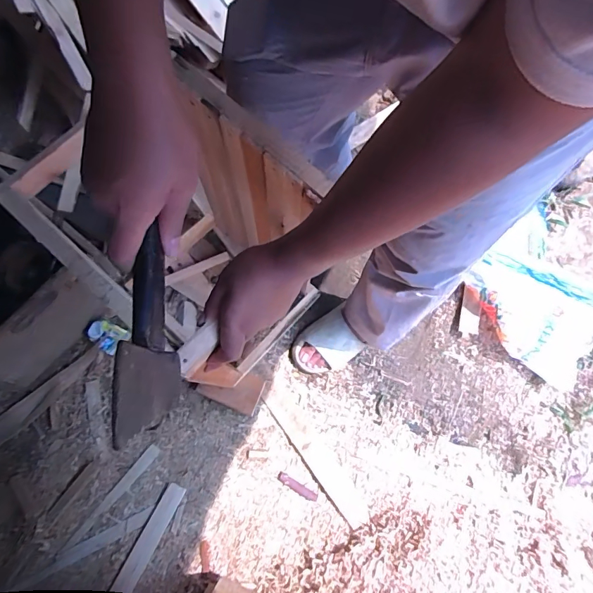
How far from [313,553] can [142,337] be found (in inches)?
29.71

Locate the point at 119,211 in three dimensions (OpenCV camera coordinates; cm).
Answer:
(-13.3, -6.4, 31.4)

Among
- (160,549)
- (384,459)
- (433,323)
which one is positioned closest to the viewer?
(160,549)

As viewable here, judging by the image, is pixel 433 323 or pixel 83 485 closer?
pixel 83 485

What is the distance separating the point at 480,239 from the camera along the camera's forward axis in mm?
557

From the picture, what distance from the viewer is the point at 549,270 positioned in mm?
1103

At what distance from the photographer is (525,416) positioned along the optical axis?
120.5 centimetres

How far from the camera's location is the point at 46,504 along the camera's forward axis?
33.57 inches

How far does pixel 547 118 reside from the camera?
9.69 inches

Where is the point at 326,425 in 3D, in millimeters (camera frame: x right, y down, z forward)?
(73, 316, 1025)

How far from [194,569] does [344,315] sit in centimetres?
61.9

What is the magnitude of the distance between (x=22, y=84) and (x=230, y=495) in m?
1.243

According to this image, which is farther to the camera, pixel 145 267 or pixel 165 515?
pixel 165 515

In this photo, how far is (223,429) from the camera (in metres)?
0.960

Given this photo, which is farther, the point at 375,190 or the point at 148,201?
the point at 375,190

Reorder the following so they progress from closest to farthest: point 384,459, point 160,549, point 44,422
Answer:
point 160,549
point 44,422
point 384,459

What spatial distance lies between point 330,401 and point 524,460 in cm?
58.9

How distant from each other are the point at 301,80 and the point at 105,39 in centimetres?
33.7

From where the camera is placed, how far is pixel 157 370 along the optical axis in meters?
0.345

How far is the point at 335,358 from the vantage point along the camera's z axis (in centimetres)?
105.7

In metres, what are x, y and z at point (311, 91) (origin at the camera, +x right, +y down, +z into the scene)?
(0.021, -0.289, 0.590)

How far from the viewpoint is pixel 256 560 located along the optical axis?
0.845m

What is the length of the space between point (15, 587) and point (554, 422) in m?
1.368
